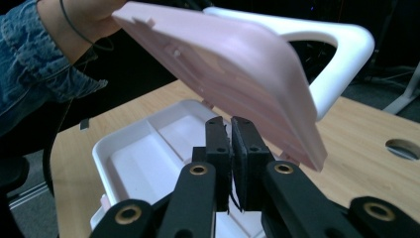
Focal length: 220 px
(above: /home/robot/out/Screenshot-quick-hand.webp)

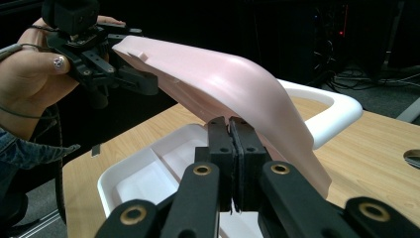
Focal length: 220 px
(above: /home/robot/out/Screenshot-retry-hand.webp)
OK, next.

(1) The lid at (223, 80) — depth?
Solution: 3.9 inches.
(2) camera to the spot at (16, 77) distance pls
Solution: 9.0 inches.
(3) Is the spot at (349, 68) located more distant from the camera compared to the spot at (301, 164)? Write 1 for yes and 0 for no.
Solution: 1
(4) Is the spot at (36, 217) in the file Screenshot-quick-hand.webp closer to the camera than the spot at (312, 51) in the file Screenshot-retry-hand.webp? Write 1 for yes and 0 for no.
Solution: 1
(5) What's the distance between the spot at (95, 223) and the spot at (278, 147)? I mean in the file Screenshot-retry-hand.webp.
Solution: 15.7 inches.
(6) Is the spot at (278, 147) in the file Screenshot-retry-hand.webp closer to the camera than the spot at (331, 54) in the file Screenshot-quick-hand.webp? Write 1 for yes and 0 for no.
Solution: 1
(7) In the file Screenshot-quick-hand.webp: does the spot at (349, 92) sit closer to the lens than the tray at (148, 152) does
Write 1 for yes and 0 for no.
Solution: 0
